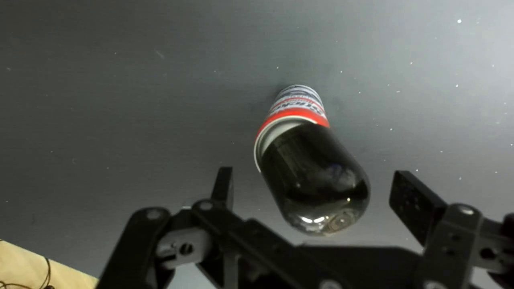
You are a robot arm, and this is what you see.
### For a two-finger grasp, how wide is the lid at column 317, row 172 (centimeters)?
4.7

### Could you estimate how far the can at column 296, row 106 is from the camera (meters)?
0.204

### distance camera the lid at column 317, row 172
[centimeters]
14.4

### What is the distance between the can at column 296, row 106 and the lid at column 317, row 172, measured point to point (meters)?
0.072

